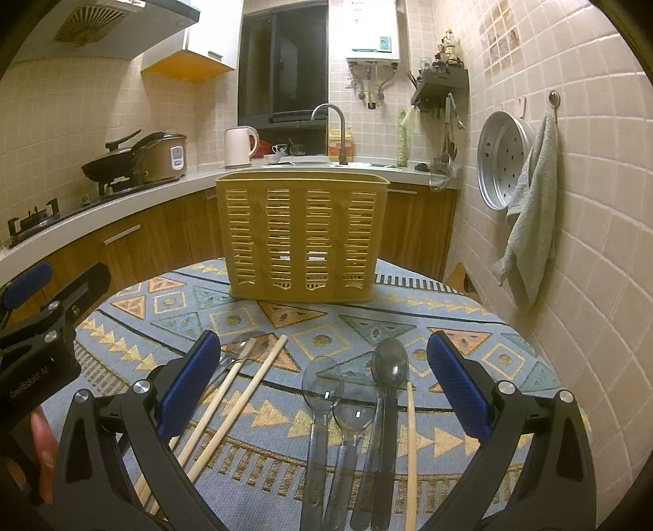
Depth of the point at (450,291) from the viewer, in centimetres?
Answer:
Seen from the camera, the point at (450,291) lies at a depth of 33.3 centimetres.
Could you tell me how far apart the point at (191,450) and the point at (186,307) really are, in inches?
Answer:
A string stretched from the point at (191,450) to the point at (186,307) would measure 7.5 inches.
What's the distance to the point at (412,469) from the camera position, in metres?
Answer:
Relative to the camera, the point at (412,469) sits at a depth of 0.124 metres.
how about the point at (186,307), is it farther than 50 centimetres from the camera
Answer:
nope
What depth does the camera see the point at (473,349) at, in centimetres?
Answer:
The point at (473,349) has a depth from the camera of 23.1 centimetres.
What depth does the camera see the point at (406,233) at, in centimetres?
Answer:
Looking through the camera, the point at (406,233) is about 112.7 centimetres away.
